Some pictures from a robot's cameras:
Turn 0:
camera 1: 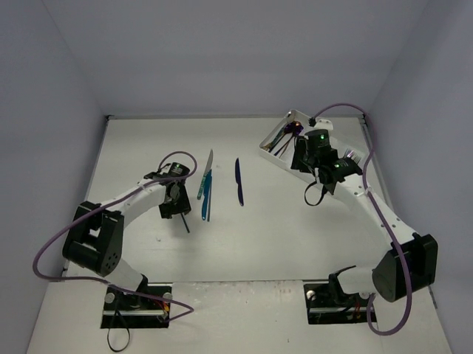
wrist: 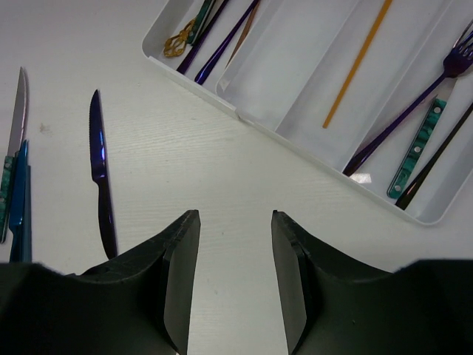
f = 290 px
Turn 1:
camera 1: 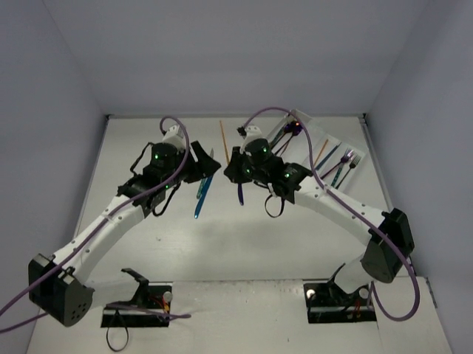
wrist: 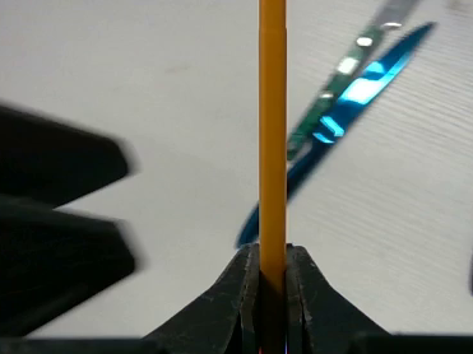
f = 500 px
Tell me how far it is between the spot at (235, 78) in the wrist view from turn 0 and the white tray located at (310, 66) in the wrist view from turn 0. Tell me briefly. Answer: Roughly 8.7 cm.
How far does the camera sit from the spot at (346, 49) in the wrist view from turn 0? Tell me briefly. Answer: It's about 32.8 cm away.
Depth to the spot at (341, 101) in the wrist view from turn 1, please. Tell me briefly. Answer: It's 36.0 cm away.
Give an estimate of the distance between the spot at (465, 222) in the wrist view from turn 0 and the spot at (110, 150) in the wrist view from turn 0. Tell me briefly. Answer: Around 41.1 cm.
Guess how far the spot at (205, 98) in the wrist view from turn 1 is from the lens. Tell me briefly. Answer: Roughly 41.9 cm from the viewpoint.
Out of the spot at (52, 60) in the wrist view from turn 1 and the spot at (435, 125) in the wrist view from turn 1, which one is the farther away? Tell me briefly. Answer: The spot at (52, 60) in the wrist view from turn 1 sits farther back.
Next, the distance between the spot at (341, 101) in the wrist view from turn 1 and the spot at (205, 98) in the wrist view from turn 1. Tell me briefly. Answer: The distance is about 11.7 cm.
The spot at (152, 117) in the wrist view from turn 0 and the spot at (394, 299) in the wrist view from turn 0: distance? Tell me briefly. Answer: My estimate is 35.2 cm.
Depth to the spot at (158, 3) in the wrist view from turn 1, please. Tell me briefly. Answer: Close to 45.8 cm.
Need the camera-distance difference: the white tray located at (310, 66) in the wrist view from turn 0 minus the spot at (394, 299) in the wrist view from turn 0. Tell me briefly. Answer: 29.2 cm.
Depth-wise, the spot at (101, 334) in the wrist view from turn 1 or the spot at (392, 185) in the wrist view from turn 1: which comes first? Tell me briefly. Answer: Should be the spot at (392, 185) in the wrist view from turn 1.
